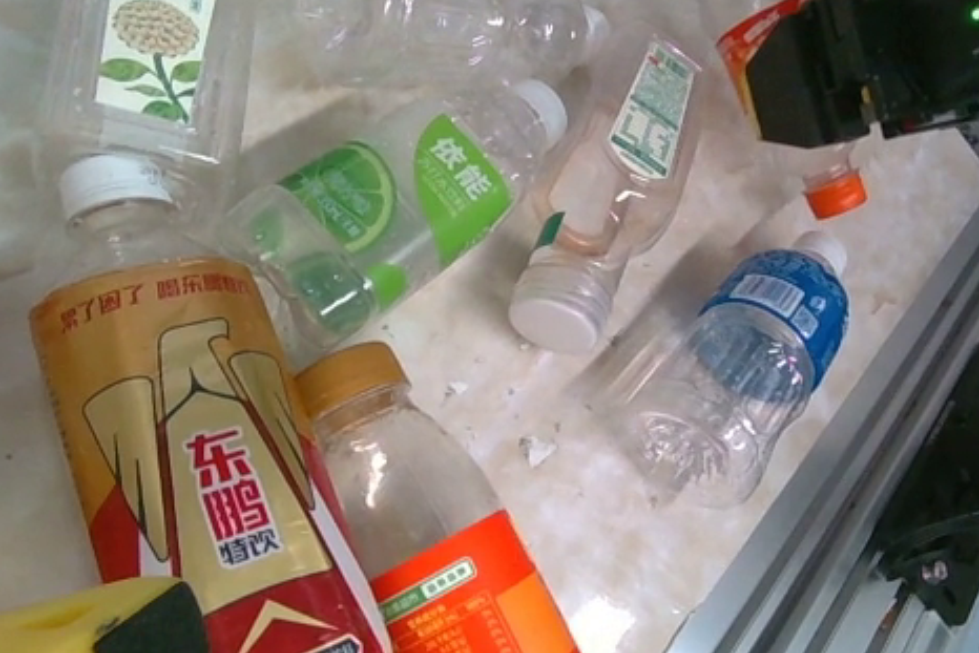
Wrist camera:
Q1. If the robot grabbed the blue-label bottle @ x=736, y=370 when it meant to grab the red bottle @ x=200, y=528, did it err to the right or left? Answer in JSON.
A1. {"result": "right"}

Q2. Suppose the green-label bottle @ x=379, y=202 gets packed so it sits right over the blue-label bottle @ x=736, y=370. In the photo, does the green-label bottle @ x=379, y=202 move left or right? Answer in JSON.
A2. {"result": "right"}

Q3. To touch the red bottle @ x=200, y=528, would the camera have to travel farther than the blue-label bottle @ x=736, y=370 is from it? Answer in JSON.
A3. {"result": "no"}

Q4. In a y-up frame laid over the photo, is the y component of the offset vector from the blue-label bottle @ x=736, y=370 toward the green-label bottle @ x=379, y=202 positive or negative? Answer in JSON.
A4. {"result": "positive"}

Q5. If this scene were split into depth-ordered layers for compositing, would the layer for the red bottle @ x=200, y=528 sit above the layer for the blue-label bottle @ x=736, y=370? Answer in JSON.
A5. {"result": "yes"}

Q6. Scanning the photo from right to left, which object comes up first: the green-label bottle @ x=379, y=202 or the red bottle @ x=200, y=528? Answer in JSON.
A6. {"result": "the green-label bottle"}

